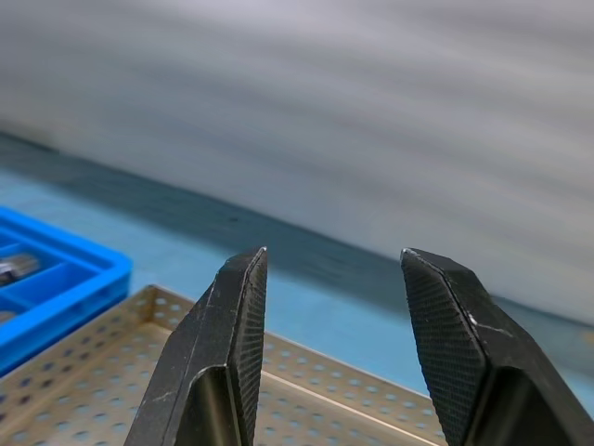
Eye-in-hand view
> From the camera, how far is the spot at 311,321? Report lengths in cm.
The depth is 39.4 centimetres.
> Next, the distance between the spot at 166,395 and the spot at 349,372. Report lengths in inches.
Straight line: 10.3 inches.
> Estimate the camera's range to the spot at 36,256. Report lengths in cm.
Its depth is about 32.8 centimetres.
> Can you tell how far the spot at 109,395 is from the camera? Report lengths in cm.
That's 26.0 centimetres.
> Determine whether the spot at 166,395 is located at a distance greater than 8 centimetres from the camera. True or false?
False.
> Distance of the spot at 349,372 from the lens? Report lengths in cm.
Depth: 29.4 centimetres.
